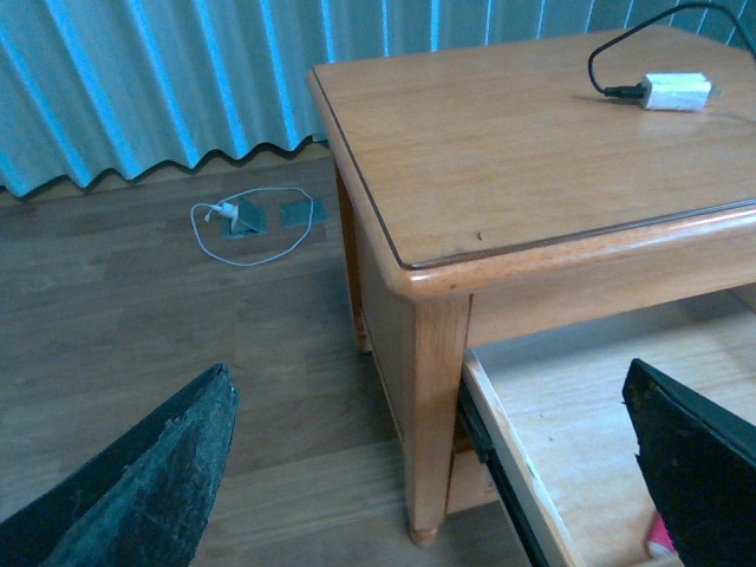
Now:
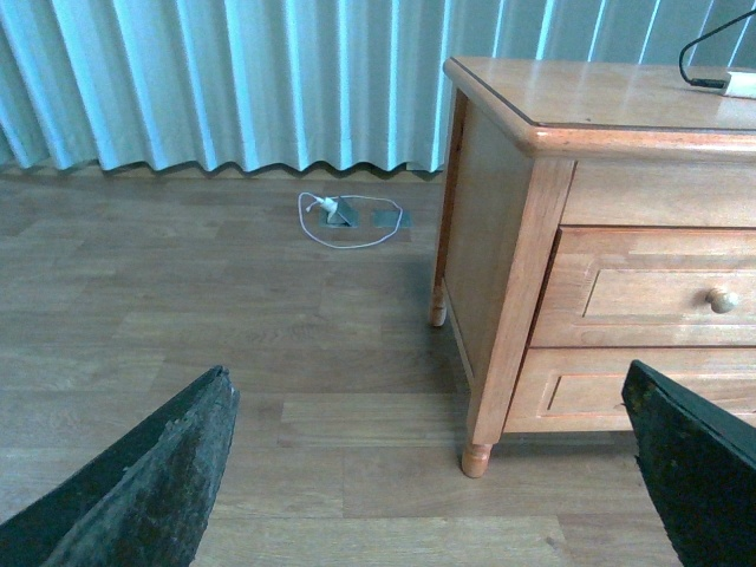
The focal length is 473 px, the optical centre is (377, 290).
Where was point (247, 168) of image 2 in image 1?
[128, 175]
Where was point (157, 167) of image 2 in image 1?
[19, 192]
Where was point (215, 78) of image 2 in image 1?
[58, 78]
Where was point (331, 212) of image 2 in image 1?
[233, 218]
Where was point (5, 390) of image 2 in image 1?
out of view
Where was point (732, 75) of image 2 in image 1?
[652, 81]
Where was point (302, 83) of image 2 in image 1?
[167, 69]
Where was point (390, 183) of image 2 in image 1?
[296, 163]
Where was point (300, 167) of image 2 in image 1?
[191, 163]
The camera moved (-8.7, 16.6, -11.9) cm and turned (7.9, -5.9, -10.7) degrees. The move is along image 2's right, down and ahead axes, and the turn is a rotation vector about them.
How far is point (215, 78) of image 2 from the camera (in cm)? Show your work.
Match in image 1: (58, 78)
Lens distortion: small
Corrected for the turn = (58, 78) rotated by (-7.9, 5.9, 10.7) degrees = (172, 117)
Shift in x = 172 - 215 = -43 px
Pixels from centre = 172 - 377 = -205 px
Depth = (focal length * move right - pixels from centre * move ahead) / shift = (473 * (-8.7) - (-205) * (-11.9)) / (-43) = (-4115.1 - 2439.5) / (-43) = -6554.6 / (-43) = 152.4 cm
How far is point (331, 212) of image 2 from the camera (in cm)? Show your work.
Match in image 1: (233, 218)
Lens distortion: small
Corrected for the turn = (233, 218) rotated by (-7.9, 5.9, 10.7) degrees = (295, 264)
Shift in y = 264 - 212 = 52 px
Pixels from centre = 264 - 290 = -26 px
Depth = (focal length * move down - pixels from centre * move ahead) / shift = (473 * 16.6 - (-26) * (-11.9)) / 52 = (7851.8 - 309.4) / 52 = 7542.4 / 52 = 145.0 cm
